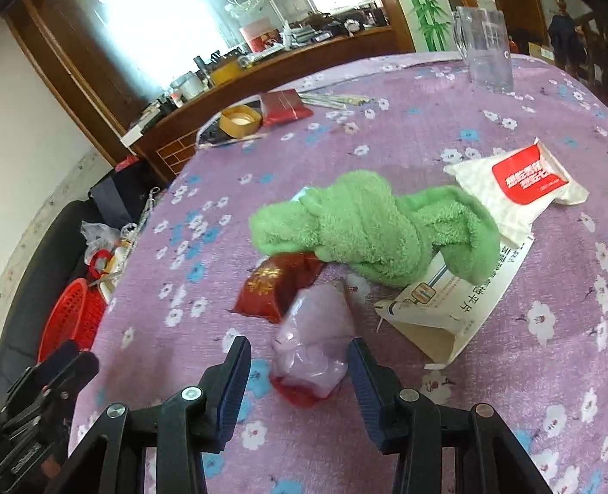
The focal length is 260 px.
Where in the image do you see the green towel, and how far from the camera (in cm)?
(371, 232), 13.1 cm

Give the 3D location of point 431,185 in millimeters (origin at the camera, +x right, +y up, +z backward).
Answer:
(113, 57, -211)

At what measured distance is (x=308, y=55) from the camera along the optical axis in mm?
637

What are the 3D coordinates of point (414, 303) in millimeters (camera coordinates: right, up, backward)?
(63, -31, -139)

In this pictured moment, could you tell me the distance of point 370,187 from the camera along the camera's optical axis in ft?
0.440

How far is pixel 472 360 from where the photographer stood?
0.377 ft

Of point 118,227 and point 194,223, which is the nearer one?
point 194,223

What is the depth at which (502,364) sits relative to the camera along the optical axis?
10.5cm

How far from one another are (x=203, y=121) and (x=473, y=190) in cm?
98.8

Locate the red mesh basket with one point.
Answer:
[73, 313]

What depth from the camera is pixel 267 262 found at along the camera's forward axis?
0.597ft

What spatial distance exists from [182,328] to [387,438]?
8.31 inches

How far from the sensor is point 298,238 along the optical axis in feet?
0.537

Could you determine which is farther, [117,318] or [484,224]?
[117,318]

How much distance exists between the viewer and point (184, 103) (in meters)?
0.865

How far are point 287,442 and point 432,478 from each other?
0.377 ft

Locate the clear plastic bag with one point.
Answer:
[315,347]

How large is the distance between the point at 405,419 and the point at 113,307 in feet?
1.222

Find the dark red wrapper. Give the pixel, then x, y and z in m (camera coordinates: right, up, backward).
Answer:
[275, 285], at (-0.018, -0.024, -0.159)

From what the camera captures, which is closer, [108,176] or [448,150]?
[448,150]

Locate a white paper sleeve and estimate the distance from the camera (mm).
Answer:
(439, 304), 132 mm

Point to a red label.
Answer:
(517, 184)

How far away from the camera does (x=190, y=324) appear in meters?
0.215
